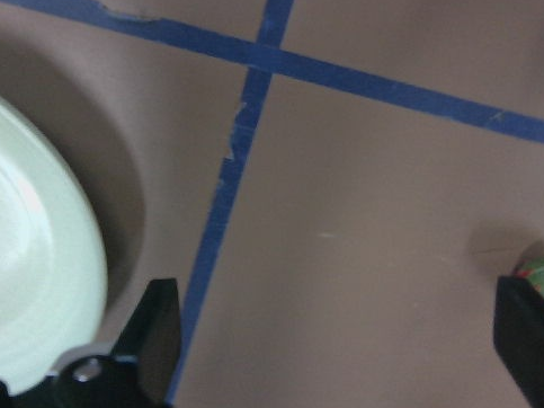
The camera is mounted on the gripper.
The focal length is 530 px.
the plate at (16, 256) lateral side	left
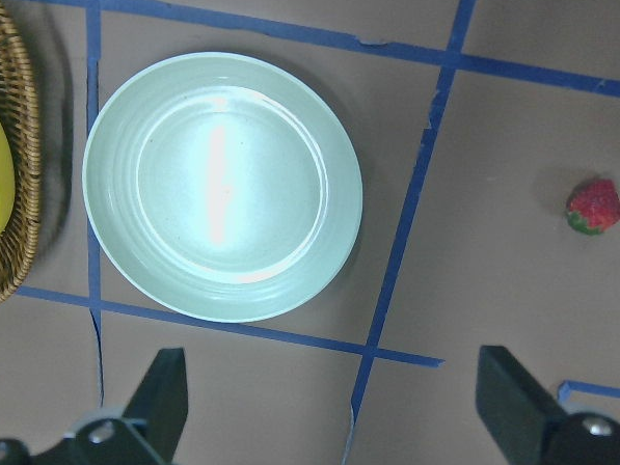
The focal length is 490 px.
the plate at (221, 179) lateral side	left
